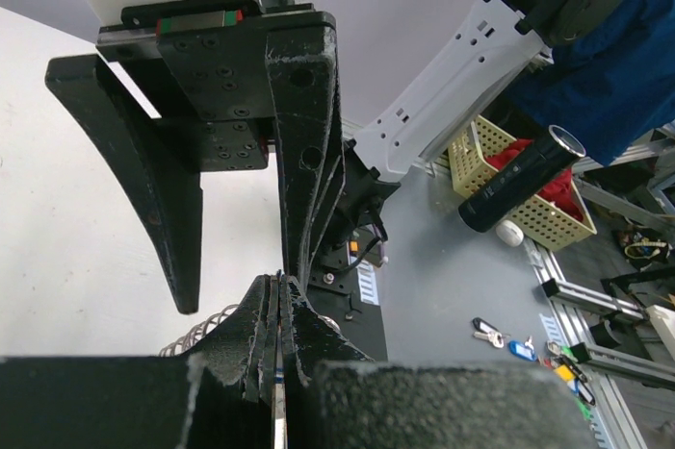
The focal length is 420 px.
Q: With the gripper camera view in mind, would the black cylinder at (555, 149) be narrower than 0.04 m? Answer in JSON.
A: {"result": false}
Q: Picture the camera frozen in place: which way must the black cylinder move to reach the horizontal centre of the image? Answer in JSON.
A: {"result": "left"}
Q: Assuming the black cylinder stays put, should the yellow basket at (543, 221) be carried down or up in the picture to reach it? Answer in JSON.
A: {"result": "up"}
